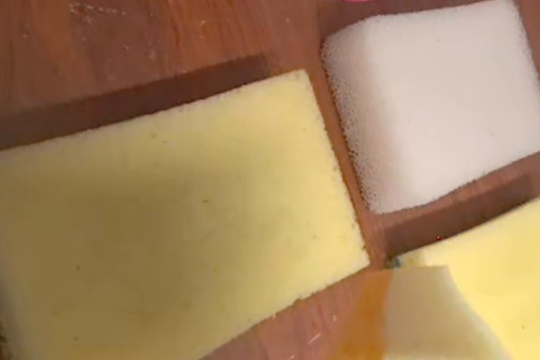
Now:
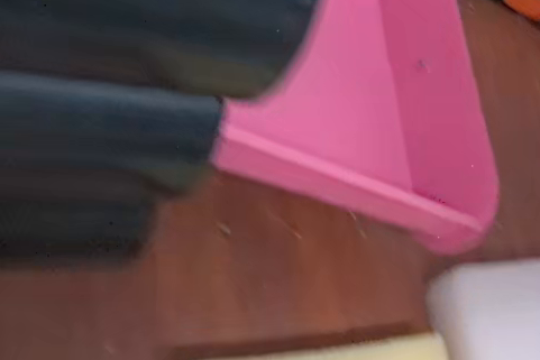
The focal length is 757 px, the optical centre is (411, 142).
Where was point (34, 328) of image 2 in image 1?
out of view
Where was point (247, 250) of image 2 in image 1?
out of view
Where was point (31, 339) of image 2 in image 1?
out of view
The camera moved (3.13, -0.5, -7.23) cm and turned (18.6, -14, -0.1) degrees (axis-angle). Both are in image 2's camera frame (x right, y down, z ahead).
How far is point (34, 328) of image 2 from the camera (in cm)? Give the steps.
In image 1: out of view, so can't triangulate
Depth ≈ 26.7 cm
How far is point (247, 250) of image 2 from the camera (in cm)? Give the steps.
In image 1: out of view, so can't triangulate
Depth ≈ 32.5 cm
